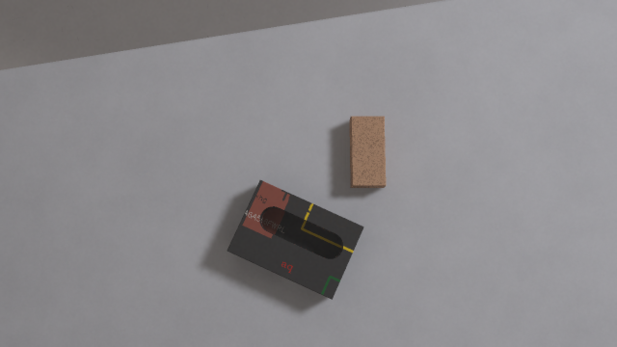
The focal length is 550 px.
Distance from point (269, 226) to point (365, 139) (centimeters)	10.2
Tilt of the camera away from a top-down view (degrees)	7
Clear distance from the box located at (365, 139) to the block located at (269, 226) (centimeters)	2.5
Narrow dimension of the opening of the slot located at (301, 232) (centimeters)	2.0
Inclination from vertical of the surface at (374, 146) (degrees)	90
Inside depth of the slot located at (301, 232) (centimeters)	2.0
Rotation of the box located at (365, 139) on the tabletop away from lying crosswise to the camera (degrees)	90
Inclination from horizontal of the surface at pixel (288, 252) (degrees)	0
